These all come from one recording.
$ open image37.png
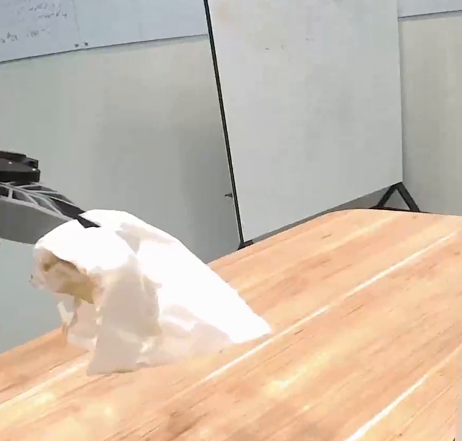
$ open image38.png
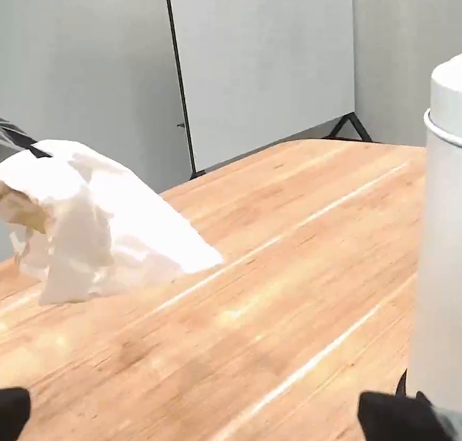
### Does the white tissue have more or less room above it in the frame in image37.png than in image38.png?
More.

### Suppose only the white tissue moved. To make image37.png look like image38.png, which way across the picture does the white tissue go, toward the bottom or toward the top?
Toward the top.

